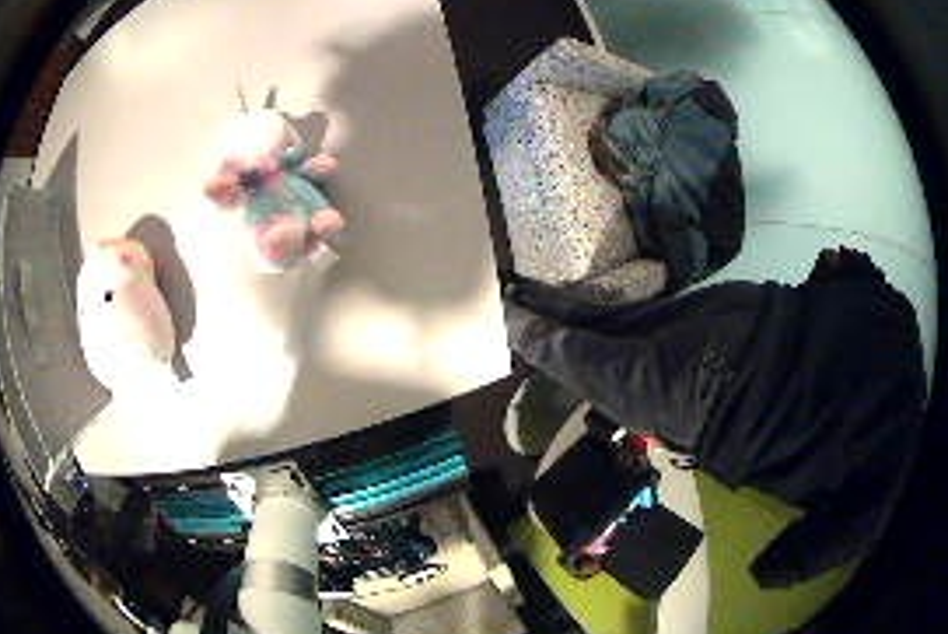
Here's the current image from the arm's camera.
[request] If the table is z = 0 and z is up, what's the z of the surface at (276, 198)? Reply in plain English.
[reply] Its height is 5.8 cm.
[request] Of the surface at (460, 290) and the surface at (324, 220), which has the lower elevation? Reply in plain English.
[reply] It's the surface at (460, 290).
